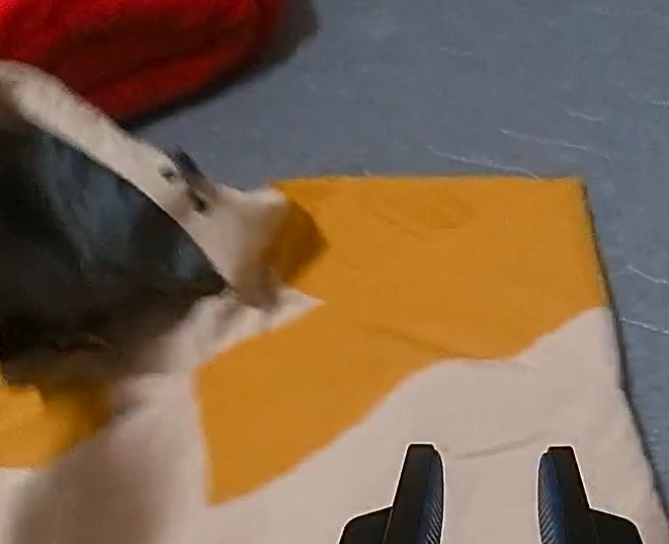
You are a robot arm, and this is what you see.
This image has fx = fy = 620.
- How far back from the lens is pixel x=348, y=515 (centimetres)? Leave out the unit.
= 31.2
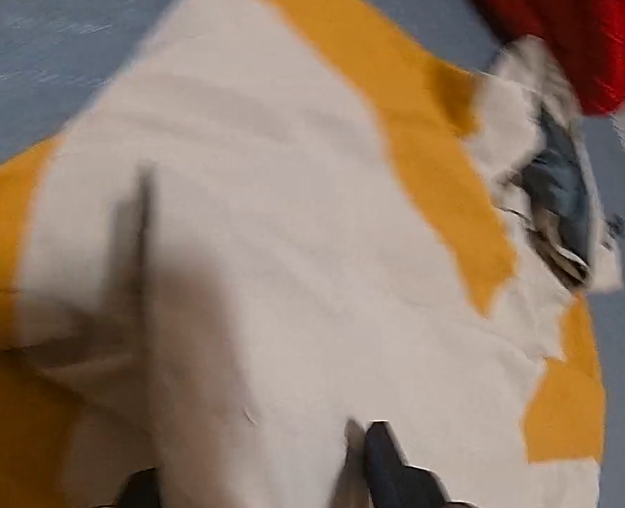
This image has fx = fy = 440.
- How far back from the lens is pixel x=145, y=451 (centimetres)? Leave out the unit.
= 12.4
